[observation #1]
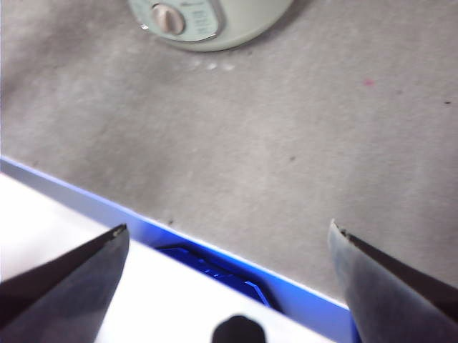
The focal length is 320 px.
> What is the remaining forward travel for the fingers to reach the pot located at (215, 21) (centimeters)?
29.0
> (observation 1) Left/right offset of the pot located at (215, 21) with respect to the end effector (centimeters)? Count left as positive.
+2.1
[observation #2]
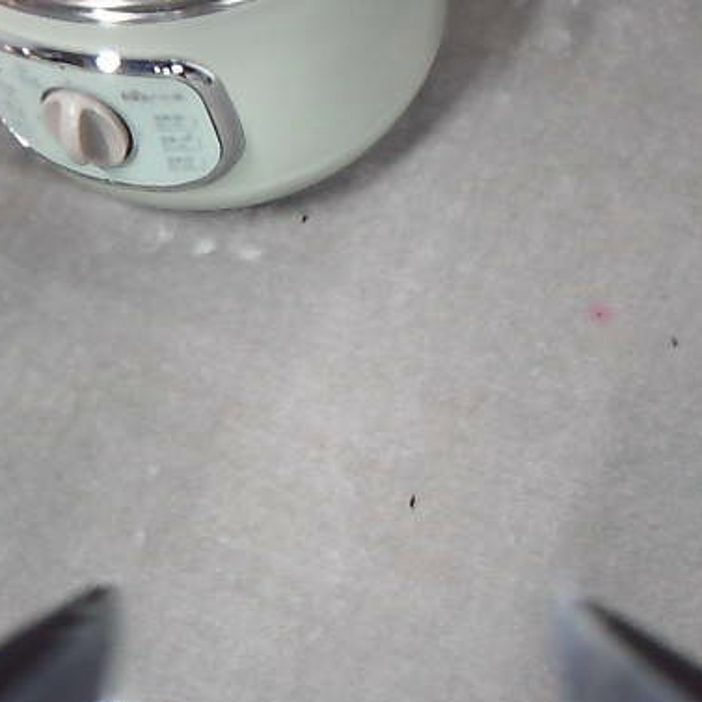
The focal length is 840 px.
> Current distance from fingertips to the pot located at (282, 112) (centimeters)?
29.3
